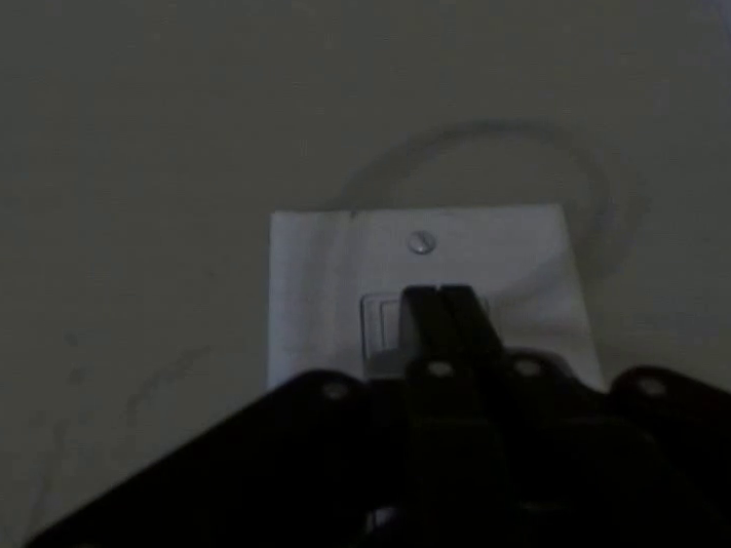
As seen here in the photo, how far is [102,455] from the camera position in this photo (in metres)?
0.172

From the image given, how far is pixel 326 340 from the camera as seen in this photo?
0.610 ft

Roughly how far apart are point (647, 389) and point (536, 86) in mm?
135

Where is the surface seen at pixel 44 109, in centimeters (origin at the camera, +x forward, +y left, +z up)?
(22.2, 9.7, 5.0)

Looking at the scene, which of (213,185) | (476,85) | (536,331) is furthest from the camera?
(476,85)

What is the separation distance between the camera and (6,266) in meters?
0.196

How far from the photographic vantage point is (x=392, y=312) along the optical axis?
0.190 meters

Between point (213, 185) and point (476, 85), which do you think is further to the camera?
point (476, 85)

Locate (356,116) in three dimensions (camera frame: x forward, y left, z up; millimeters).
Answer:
(226, 3, 47)

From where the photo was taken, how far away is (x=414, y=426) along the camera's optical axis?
10.7cm

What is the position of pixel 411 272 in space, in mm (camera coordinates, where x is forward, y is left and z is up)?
(196, -12, 0)

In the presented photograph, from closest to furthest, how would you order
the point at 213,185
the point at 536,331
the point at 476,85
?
the point at 536,331, the point at 213,185, the point at 476,85

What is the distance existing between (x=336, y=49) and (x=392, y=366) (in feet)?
0.366

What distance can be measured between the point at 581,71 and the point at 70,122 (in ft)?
0.515

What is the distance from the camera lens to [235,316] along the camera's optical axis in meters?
0.192

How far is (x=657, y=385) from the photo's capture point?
124mm

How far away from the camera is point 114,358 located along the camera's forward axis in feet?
0.605

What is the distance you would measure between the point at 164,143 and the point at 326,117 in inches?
1.91

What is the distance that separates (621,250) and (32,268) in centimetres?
15.8

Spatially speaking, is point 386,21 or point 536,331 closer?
point 536,331

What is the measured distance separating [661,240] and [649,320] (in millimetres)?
26

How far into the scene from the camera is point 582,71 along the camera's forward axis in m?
0.239

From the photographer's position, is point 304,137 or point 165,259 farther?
point 304,137
